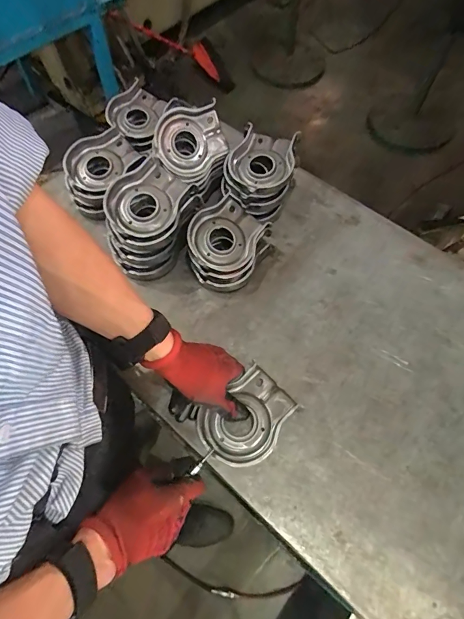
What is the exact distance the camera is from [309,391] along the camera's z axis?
0.50 metres

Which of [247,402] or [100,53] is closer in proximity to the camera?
[247,402]

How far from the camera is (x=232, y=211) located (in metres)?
0.59

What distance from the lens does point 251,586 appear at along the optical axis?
39.57 inches

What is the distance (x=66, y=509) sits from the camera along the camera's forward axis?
310 millimetres

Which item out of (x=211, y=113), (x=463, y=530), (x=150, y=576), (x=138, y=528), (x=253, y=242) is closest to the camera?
(x=138, y=528)

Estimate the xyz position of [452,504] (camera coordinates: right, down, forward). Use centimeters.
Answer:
(26.8, 23.7, 44.1)

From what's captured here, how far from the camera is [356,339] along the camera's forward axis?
1.776 ft

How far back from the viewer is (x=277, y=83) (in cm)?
231.8

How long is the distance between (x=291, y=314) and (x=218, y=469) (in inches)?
9.65

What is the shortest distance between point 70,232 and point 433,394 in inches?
19.35

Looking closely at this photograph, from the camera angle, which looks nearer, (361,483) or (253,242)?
(361,483)

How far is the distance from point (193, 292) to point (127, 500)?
0.983 feet

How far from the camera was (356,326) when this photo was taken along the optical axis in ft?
1.80

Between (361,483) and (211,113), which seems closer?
(361,483)

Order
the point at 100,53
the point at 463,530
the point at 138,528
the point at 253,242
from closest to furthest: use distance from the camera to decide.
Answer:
the point at 138,528 → the point at 463,530 → the point at 253,242 → the point at 100,53

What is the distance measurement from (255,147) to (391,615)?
66.5 cm

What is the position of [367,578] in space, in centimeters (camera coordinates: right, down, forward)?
(15.1, 30.0, 40.5)

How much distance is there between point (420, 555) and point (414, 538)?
0.054ft

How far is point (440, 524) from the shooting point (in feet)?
1.42

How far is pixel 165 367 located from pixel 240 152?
1.424 ft

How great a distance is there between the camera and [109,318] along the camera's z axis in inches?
13.25

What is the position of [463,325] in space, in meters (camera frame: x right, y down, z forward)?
(0.350, 0.024, 0.551)
